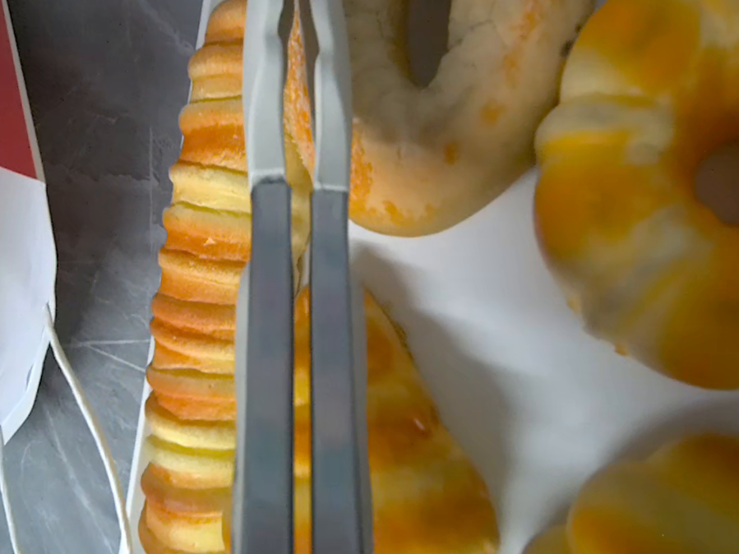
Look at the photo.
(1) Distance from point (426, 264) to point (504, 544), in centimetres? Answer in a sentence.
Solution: The distance separating point (504, 544) and point (426, 264) is roughly 8.3 cm.
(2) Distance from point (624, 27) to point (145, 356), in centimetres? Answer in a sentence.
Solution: The distance separating point (145, 356) and point (624, 27) is roughly 19.9 cm.
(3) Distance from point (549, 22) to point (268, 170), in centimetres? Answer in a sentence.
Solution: The distance separating point (268, 170) and point (549, 22) is roughly 7.7 cm.
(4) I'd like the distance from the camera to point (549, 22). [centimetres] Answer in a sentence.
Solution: The camera is separated from point (549, 22) by 13.9 cm.
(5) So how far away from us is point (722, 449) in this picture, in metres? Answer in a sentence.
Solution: Relative to the camera, point (722, 449) sits at a depth of 0.130 m.
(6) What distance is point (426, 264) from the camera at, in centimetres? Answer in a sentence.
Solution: Looking through the camera, point (426, 264) is about 18.0 cm away.
